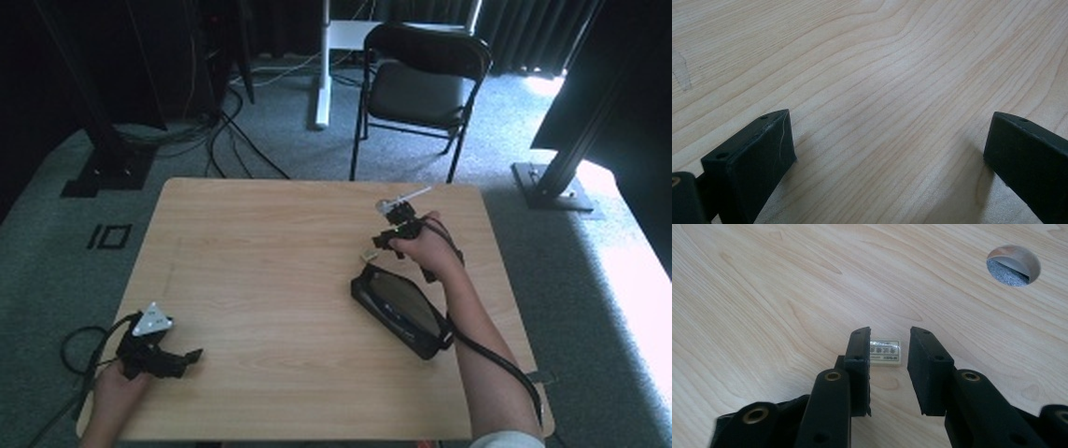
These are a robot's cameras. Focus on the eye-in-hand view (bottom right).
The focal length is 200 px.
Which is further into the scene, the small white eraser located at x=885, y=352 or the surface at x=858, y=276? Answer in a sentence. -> It would be the surface at x=858, y=276.
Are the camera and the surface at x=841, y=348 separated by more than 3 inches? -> Yes
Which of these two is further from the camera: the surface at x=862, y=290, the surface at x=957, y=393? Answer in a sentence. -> The farther one is the surface at x=862, y=290.
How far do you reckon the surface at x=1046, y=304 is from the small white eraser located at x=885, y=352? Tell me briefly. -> Roughly 6.2 inches.
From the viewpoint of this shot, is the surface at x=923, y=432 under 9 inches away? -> Yes
